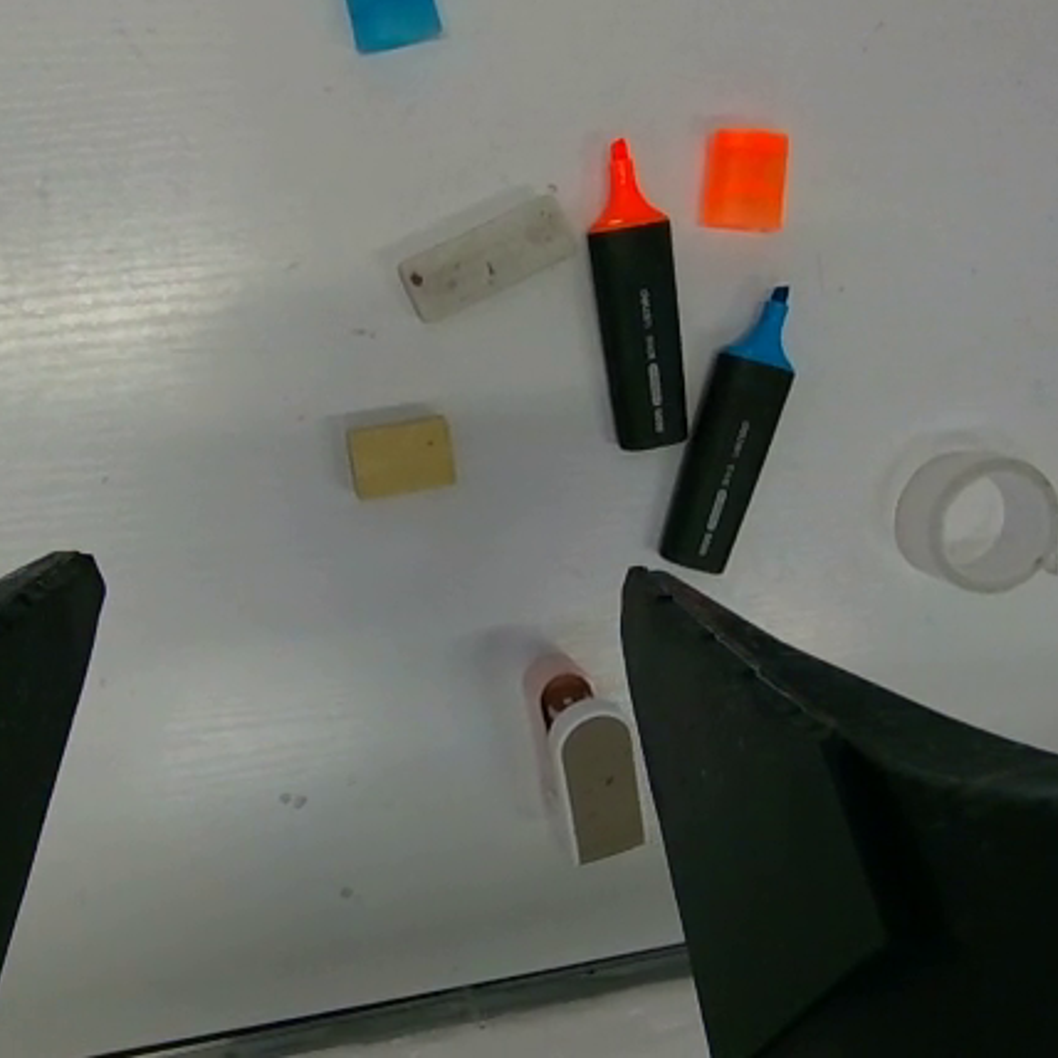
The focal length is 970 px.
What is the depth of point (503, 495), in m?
0.328
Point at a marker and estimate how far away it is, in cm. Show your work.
Pixel: (631, 236)
Edge pixels: (621, 139), (649, 449)
Size in pixels = √((649 − 621)² + (449 − 139)²) = 311 px
True size ≈ 10.0 cm
Distance from the camera = focal length × true size ÷ size in pixels = 970 × 10.0 ÷ 311 = 31.2 cm
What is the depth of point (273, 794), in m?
0.331
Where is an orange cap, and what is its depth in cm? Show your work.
Pixel: (747, 161)
Edge pixels: (740, 228), (749, 132)
Size in pixels = √((749 − 740)² + (228 − 132)²) = 96 px
True size ≈ 3.0 cm
Distance from the camera = focal length × true size ÷ size in pixels = 970 × 3.0 ÷ 96 = 30.3 cm
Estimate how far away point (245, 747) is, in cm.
32.7
